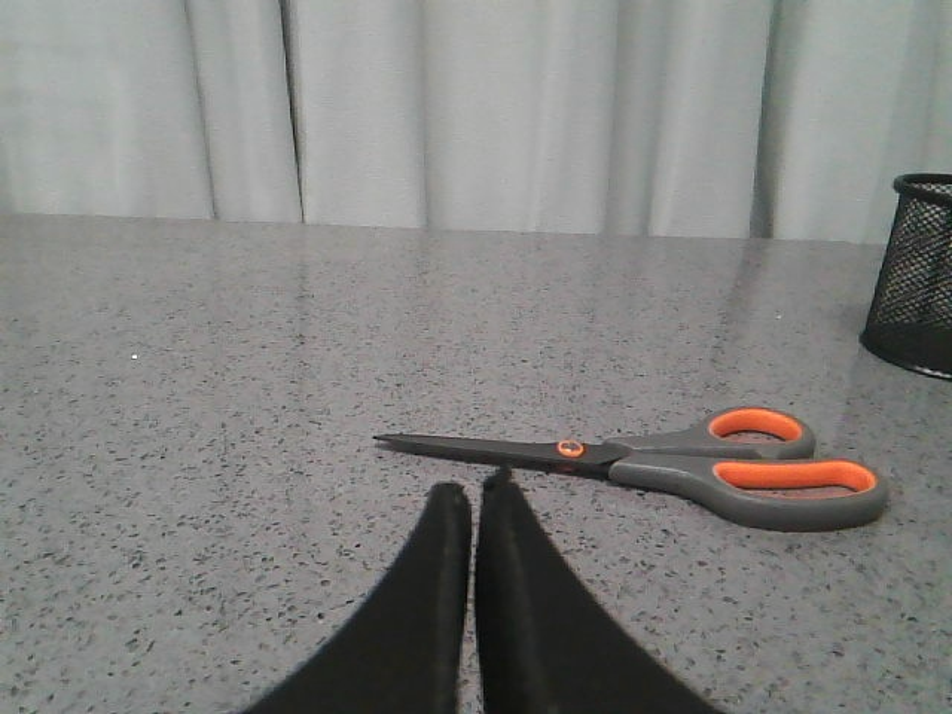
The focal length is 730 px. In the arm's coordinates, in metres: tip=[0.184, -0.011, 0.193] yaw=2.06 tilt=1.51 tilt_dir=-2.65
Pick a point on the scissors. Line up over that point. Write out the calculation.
Scissors: pixel (670, 466)
Spot straight below the gripper: below the picture
Gap right in the picture ≈ 0.082 m
Gap up in the picture ≈ 0.147 m
Picture right, in the arm's axes = (cos(yaw), sin(yaw)) = (cos(2.06), sin(2.06)) = (-0.470, 0.883)
Picture up, in the arm's axes = (-sin(yaw), cos(yaw)) = (-0.883, -0.470)
Move = gap right × picture right + gap up × picture up = 0.082 × (-0.470, 0.883) + 0.147 × (-0.883, -0.470) = (-0.168, 0.003) m
New position = tip + move = (0.184, -0.011) + (-0.168, 0.003) = (0.016, -0.008) m
Length of the move = √((-0.168)² + 0.003²) = 0.168 m
Lined up to begin with (within 0.02 m)? 0.168 ≥ 0.02, so no
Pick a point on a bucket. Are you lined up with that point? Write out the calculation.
Bucket: pixel (911, 274)
Spot straight below the gripper: below the picture
Gap right in the picture ≈ 0.243 m
Gap up in the picture ≈ 0.286 m
Picture right, in the arm's axes = (cos(yaw), sin(yaw)) = (cos(2.06), sin(2.06)) = (-0.470, 0.883)
Picture up, in the arm's axes = (-sin(yaw), cos(yaw)) = (-0.883, -0.470)
Move = gap right × picture right + gap up × picture up = 0.243 × (-0.470, 0.883) + 0.286 × (-0.883, -0.470) = (-0.367, 0.080) m
New position = tip + move = (0.184, -0.011) + (-0.367, 0.080) = (-0.183, 0.069) m
Length of the move = √((-0.367)² + 0.080²) = 0.376 m
Lined up (within 0.02 m)? 0.376 ≥ 0.02, so no
